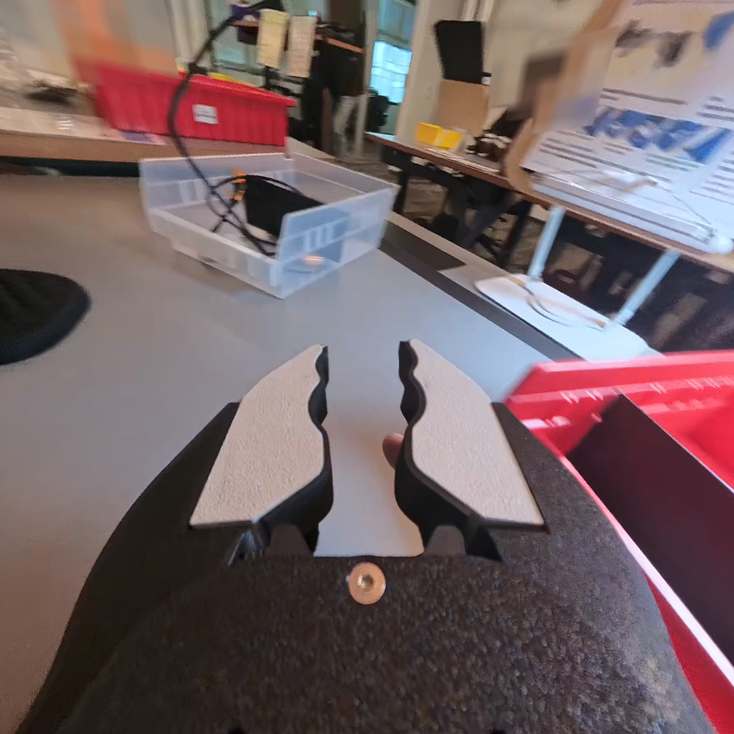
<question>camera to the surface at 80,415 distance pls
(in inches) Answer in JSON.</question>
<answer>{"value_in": 8.6}</answer>
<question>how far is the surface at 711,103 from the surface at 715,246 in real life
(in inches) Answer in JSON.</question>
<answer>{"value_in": 5.8}</answer>
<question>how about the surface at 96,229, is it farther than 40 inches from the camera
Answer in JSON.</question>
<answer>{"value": false}</answer>
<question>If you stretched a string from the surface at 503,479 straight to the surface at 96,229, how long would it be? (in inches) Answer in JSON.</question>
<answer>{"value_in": 22.7}</answer>
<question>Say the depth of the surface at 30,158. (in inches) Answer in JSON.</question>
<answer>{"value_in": 21.2}</answer>
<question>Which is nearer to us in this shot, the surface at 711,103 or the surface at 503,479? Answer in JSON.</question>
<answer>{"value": "surface at 503,479"}</answer>
